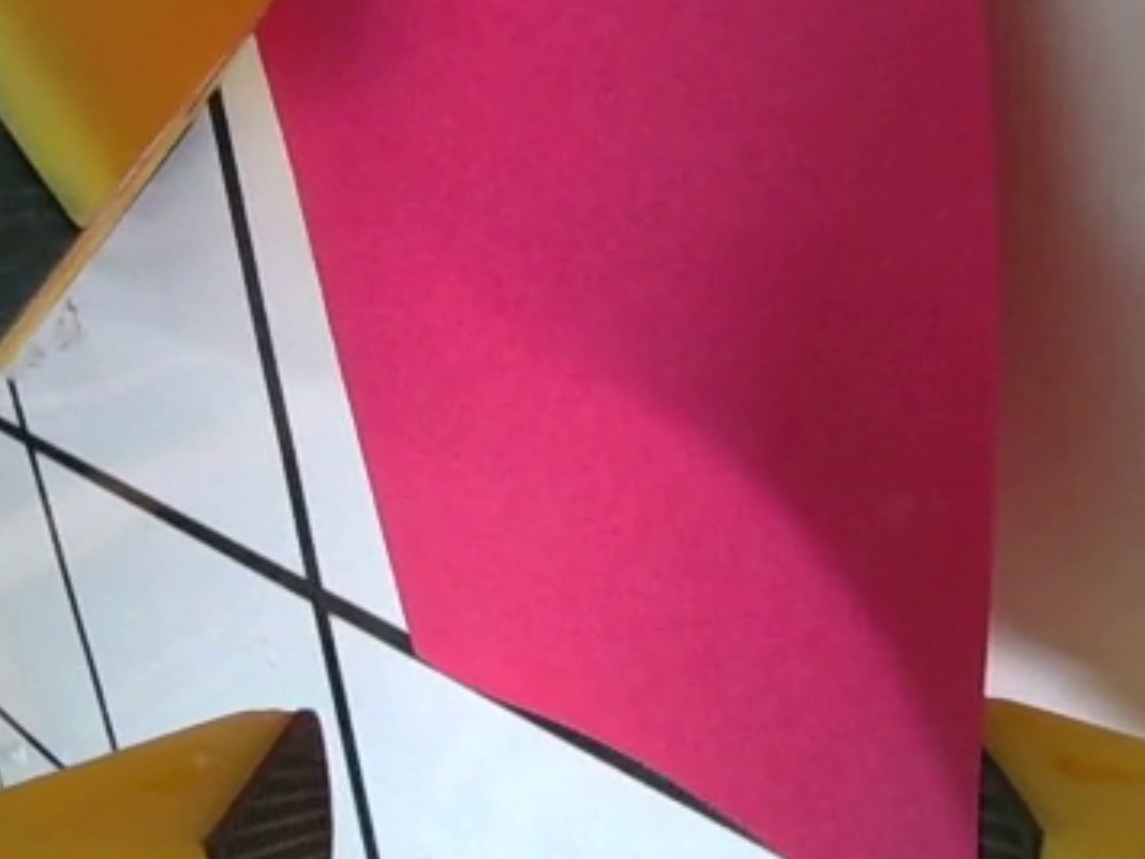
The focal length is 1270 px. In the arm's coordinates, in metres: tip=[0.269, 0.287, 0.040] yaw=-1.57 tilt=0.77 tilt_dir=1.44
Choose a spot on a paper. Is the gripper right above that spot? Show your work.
Paper: at (625, 94)
Spot straight below the gripper: (825, 613)
Gap right in the image ≈ -0.022 m
Gap up in the image ≈ 0.043 m
Image right, in the arm's axes = (cos(yaw), sin(yaw)) = (cos(-1.57), sin(-1.57)) = (0.001, -1.000)
Image up, in the arm's axes = (-sin(yaw), cos(yaw)) = (1.000, 0.001)
Move = gap right × image right + gap up × image up = -0.022 × (0.001, -1.000) + 0.043 × (1.000, 0.001) = (0.043, 0.022) m
New position = tip + move = (0.269, 0.287) + (0.043, 0.022) = (0.312, 0.309) m
Length of the move = √(0.043² + 0.022²) = 0.048 m
Lined up (within 0.02 m)? 0.048 ≥ 0.02, so no
